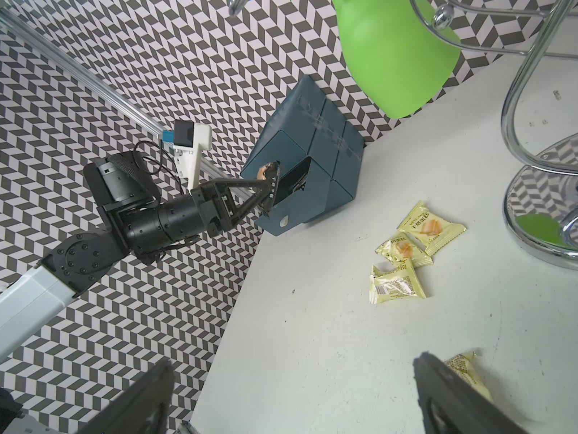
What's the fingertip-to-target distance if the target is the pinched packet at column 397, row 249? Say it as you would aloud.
thirty-one centimetres
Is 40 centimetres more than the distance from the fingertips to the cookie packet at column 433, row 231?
yes
